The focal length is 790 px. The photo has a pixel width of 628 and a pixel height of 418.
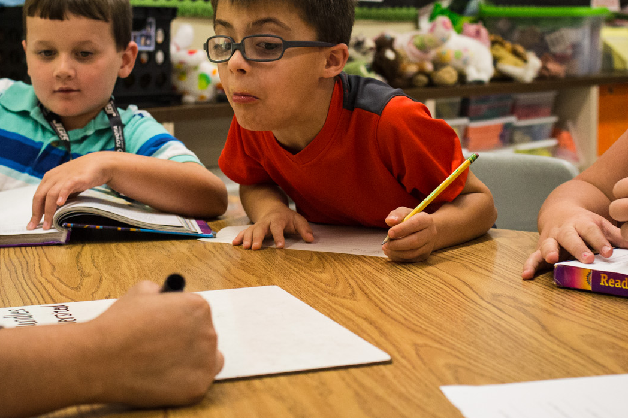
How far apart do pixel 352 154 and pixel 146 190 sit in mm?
337

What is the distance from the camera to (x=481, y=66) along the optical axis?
2.89m

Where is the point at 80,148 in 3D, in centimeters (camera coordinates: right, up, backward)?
(-44, 11, -147)

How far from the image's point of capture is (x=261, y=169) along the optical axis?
4.49 feet

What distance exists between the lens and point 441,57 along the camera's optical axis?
9.06 feet

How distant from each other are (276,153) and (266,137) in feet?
0.12

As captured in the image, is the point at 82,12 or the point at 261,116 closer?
the point at 261,116

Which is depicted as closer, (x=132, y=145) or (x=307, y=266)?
(x=307, y=266)

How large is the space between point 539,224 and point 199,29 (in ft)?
5.56

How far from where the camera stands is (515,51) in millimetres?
3187

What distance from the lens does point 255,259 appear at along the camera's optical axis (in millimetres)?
1014

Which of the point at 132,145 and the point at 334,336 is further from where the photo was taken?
the point at 132,145

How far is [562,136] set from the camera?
343 cm

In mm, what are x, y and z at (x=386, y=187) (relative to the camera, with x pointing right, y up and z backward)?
(114, 35, -1241)

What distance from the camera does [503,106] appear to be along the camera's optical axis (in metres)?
3.13

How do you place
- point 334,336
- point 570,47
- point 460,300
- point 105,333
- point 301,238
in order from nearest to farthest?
point 105,333
point 334,336
point 460,300
point 301,238
point 570,47

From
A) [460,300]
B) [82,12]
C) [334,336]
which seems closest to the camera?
[334,336]

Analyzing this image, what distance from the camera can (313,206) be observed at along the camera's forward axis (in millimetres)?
1352

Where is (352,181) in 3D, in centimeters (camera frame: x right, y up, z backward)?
(6, 4, -124)

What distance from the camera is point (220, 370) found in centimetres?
61

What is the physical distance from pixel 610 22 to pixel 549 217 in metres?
3.48

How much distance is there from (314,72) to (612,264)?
20.6 inches

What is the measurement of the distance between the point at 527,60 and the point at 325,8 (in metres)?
2.21
